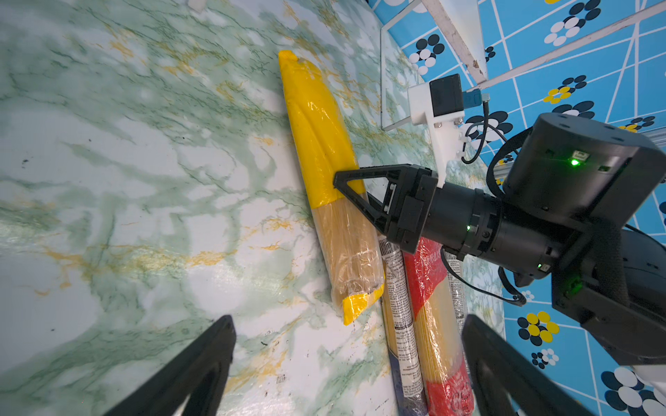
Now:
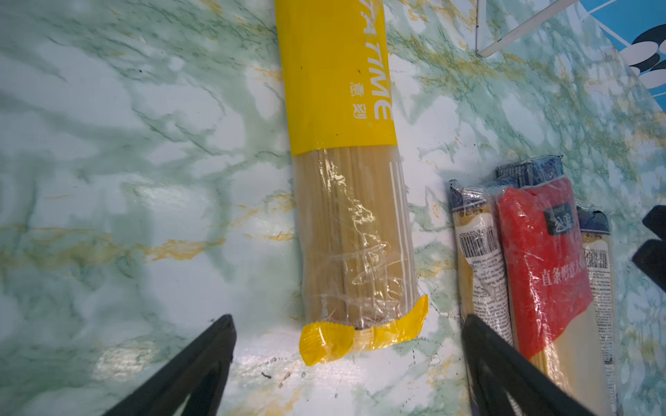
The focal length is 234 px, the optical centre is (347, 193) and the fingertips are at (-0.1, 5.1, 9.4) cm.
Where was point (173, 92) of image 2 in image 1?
[204, 152]
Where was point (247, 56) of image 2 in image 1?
[249, 129]
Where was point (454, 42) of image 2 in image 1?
[369, 121]
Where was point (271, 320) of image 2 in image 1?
[266, 304]
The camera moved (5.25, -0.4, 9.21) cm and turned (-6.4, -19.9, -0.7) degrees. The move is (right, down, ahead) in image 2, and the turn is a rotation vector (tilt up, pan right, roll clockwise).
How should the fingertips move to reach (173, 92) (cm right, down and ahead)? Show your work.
Same point in image 1: (204, 152)
Lens distortion: small
Without the rotation = (204, 152) rotated by (6.4, 19.9, 0.7) degrees = (298, 130)
Parallax in x = 298 - 173 = 125 px
Pixels from centre = 298 - 347 = -49 px
Depth = (focal length * move right - pixels from centre * move ahead) / parallax = (234 * 5.25 - (-49) * 9.21) / 125 = (1228.5 - (-451.29)) / 125 = 1679.79 / 125 = 13.4 cm
Right of the camera: about -10.1 cm
Down from the camera: about -5.4 cm
Offset = (right, down, depth) - fingertips = (-10.1, -5.4, 13.4) - (-0.1, 5.1, 9.4) = (-10.0, -10.5, 4.0) cm
Is that point where the fingertips would close? no
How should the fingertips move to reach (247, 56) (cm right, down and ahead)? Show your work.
Same point in image 1: (249, 129)
Lens distortion: small
Without the rotation = (249, 129) rotated by (6.4, 19.9, 0.7) degrees = (335, 105)
Parallax in x = 335 - 247 = 88 px
Pixels from centre = 335 - 347 = -12 px
Depth = (focal length * move right - pixels from centre * move ahead) / parallax = (234 * 5.25 - (-12) * 9.21) / 88 = (1228.5 - (-110.52)) / 88 = 1339.02 / 88 = 15.2 cm
Right of the camera: about -6.6 cm
Down from the camera: about -8.3 cm
Offset = (right, down, depth) - fingertips = (-6.6, -8.3, 15.2) - (-0.1, 5.1, 9.4) = (-6.5, -13.4, 5.8) cm
Is that point where the fingertips would close? no
